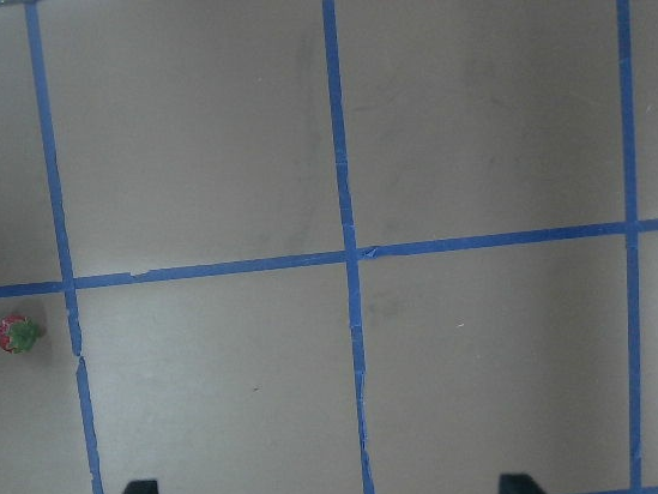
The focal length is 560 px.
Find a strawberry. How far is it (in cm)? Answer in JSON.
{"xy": [16, 332], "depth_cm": 45.9}
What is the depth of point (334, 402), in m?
0.490
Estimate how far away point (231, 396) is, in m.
0.491
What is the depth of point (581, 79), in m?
0.453
